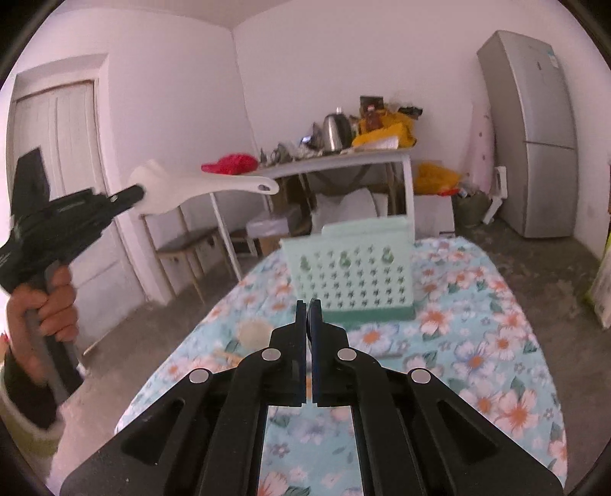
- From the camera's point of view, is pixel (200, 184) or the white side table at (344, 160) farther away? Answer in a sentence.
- The white side table at (344, 160) is further.
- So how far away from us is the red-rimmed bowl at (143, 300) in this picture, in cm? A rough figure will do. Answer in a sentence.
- I don't see a red-rimmed bowl.
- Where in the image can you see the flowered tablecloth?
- (477, 343)
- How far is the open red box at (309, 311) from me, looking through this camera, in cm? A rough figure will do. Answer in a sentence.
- This photo doesn't show any open red box.
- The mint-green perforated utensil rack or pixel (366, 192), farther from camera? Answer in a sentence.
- Pixel (366, 192) sits farther back.
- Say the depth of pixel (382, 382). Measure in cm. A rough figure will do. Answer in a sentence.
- Its depth is about 6 cm.
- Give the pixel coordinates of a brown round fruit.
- I can't tell, because I don't see any brown round fruit.
